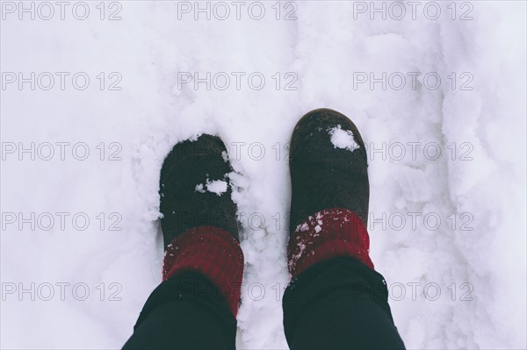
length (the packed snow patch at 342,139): 0.046 metres
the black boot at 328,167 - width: 0.106 metres
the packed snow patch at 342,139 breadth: 0.030 metres
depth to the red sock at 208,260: 0.762 metres
